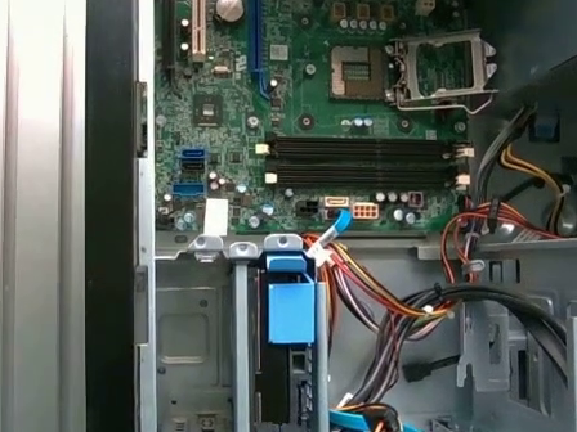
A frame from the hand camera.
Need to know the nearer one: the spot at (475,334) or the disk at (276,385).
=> disk at (276,385)
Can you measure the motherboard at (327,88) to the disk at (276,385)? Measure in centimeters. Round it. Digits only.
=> 24
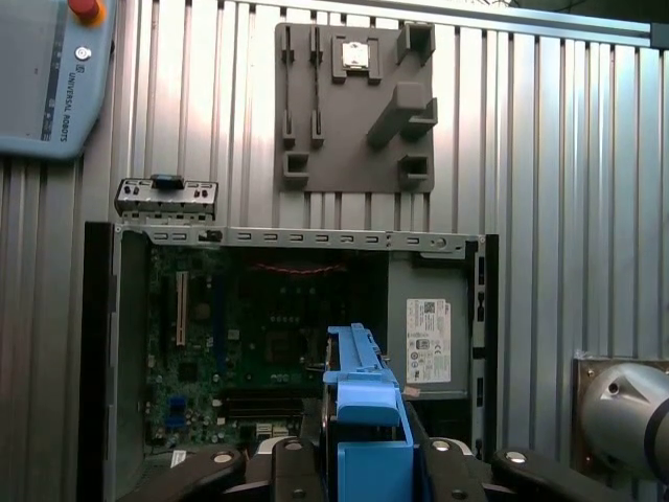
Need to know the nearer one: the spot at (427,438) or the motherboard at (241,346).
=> spot at (427,438)
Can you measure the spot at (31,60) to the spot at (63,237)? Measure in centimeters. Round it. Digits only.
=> 20
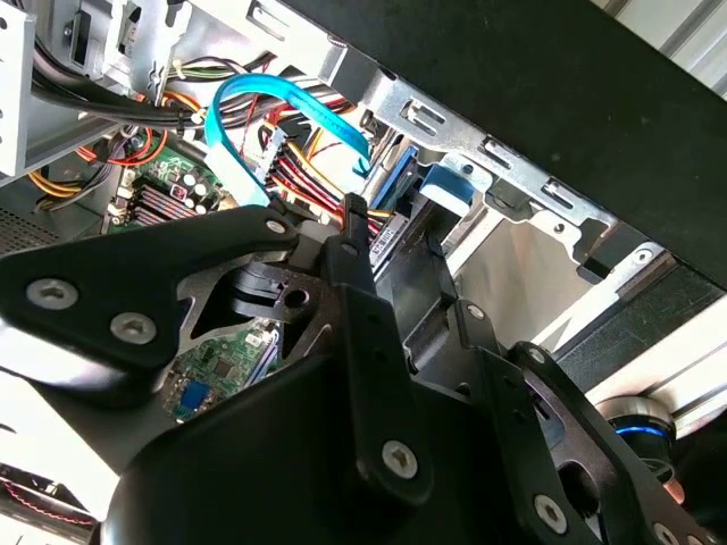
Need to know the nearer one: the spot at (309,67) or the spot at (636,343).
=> spot at (309,67)
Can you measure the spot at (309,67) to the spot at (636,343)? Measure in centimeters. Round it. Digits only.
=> 13
